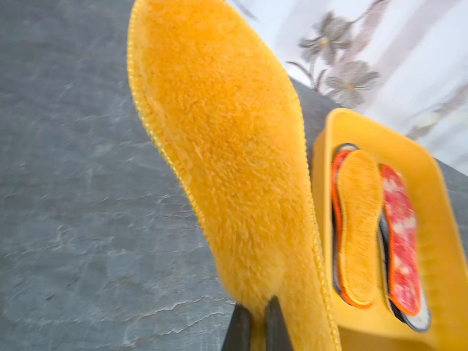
From the image, estimate how long the fuzzy orange-yellow insole at (359,184) really is. In centimetres, please. Just the number. -> 22.7
Find the distance between the fuzzy orange-yellow insole at (359,184) and the camera. In centimetres, please. Just the number. -> 34.9
